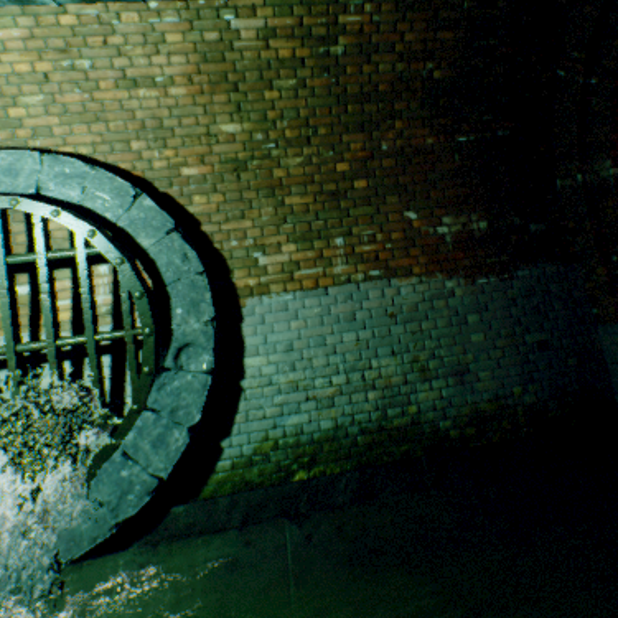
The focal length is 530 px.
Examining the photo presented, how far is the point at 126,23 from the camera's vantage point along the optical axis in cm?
420

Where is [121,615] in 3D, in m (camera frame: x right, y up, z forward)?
(-1.24, -2.03, 4.09)

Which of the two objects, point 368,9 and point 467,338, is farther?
point 467,338

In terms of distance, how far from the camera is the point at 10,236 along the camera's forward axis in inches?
180

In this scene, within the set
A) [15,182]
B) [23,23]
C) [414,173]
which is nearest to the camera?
[23,23]

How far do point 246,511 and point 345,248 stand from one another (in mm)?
2450

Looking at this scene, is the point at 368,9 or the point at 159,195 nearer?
the point at 368,9

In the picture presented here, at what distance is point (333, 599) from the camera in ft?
12.5

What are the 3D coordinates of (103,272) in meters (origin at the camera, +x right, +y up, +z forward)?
(-1.87, 0.37, 5.03)

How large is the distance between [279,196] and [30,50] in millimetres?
2396

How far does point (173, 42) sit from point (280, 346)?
286 centimetres

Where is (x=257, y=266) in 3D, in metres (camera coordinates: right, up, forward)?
(-0.48, 0.43, 5.11)

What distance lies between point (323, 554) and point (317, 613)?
0.66 m

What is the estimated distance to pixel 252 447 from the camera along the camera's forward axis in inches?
195

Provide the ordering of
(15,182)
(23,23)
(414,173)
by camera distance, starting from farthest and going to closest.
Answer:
(414,173)
(15,182)
(23,23)

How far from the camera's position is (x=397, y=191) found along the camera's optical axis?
17.0ft

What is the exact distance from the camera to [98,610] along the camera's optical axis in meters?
4.17

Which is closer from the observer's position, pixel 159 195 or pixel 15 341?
pixel 15 341

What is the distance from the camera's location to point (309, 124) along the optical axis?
16.1 ft

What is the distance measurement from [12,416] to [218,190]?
8.46 ft

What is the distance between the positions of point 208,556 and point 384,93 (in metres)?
4.23

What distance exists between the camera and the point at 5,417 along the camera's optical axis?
4.90 meters

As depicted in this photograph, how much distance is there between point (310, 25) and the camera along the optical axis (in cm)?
435
